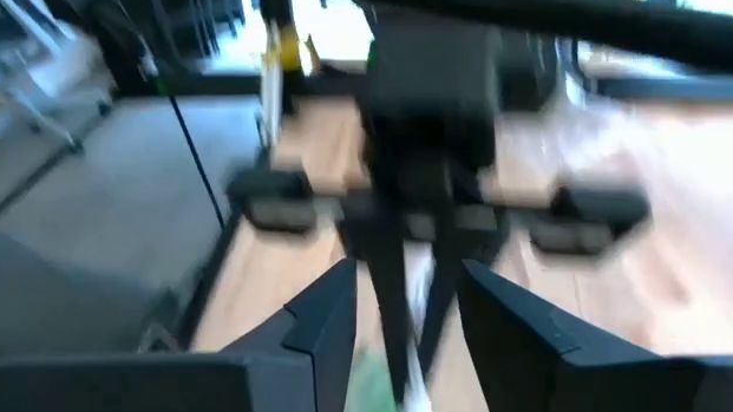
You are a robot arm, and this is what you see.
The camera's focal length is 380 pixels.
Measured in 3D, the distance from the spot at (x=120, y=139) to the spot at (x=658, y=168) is 86.3 inches.
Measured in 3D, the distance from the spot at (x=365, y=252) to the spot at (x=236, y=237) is 10.0 inches.
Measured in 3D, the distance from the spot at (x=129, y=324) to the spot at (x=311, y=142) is 12.0 inches.
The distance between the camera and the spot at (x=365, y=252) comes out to 6.4 inches.
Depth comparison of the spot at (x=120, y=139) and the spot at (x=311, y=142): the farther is the spot at (x=120, y=139).
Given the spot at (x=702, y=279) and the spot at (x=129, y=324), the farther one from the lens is the spot at (x=702, y=279).
